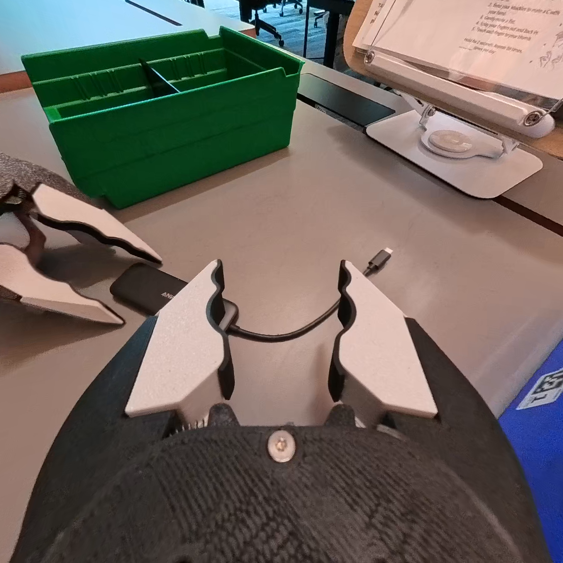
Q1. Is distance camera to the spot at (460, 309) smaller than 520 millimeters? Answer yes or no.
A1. yes

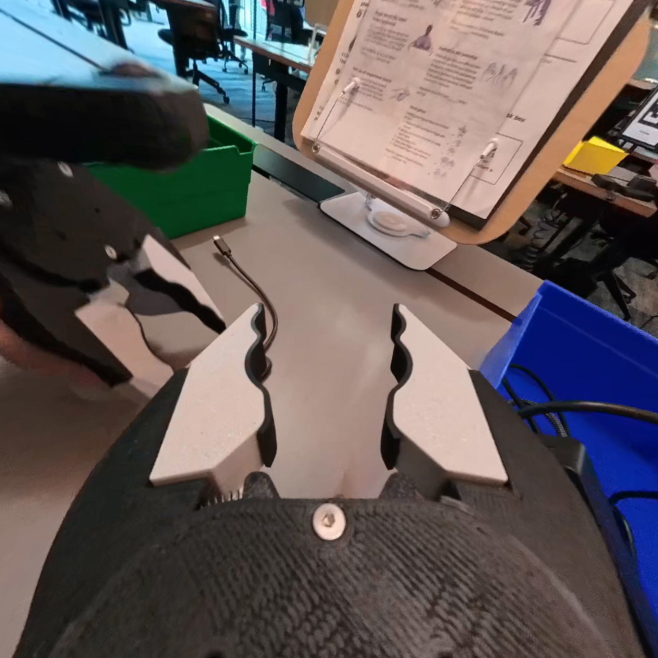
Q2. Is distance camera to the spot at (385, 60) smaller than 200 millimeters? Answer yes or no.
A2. no

